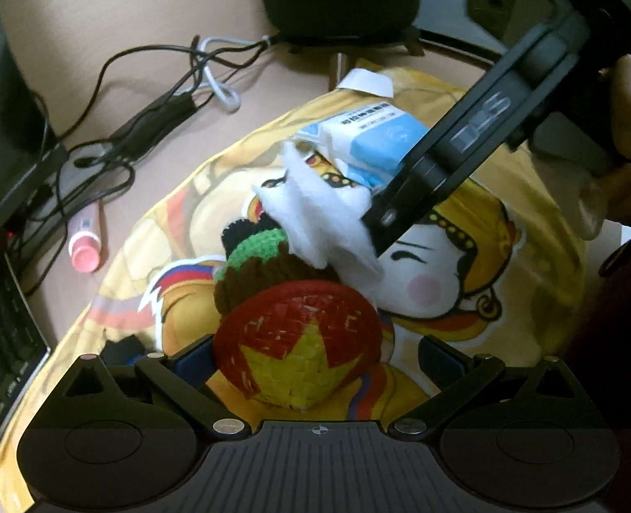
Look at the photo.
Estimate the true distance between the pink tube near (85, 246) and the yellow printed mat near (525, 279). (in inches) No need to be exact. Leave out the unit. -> 14
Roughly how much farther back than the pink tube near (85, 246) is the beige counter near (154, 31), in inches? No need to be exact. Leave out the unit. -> 3
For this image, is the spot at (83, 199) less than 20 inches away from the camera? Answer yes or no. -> Yes.
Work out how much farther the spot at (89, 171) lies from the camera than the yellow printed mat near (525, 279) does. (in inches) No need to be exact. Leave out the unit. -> 4
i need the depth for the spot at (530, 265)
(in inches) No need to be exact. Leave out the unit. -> 7
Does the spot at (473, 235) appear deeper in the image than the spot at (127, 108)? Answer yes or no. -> No.
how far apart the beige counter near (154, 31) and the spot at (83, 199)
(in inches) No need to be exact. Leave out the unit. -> 10
